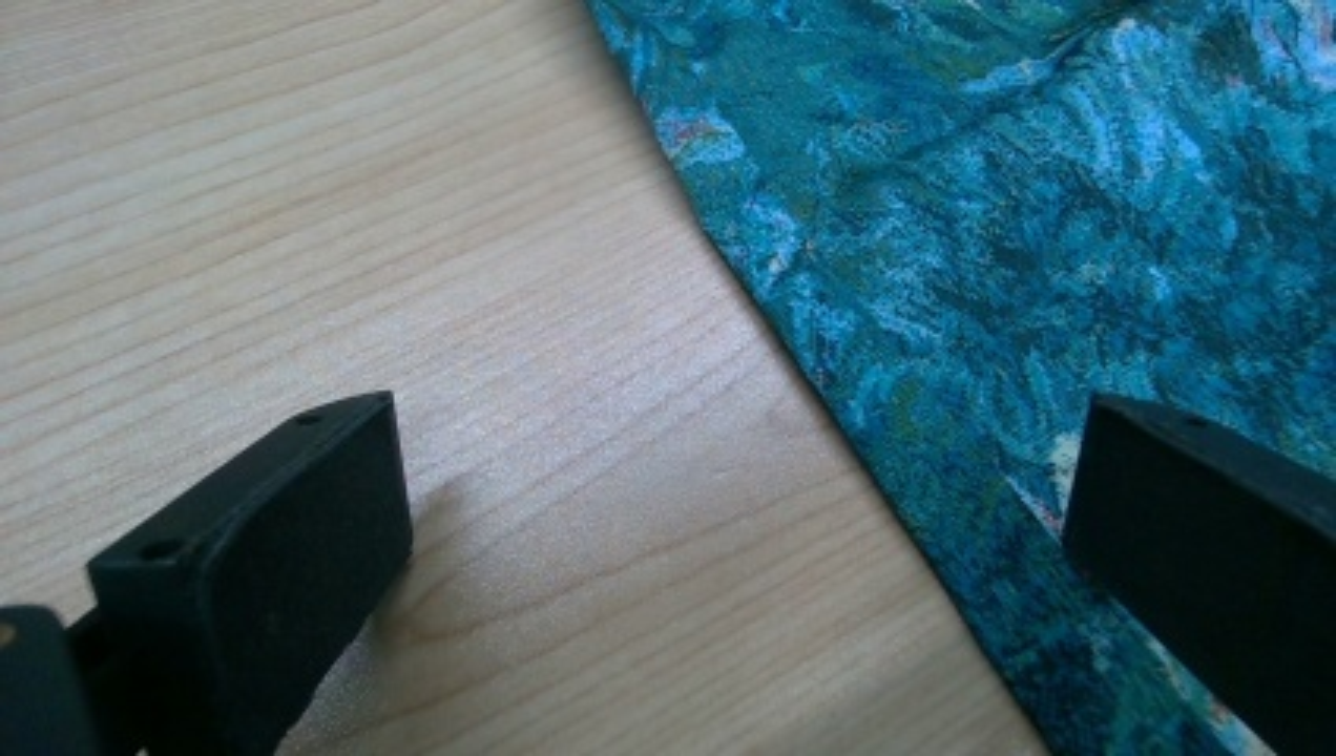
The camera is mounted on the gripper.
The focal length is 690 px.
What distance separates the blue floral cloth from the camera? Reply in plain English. From where the picture was taken, the blue floral cloth is about 12.1 cm away.
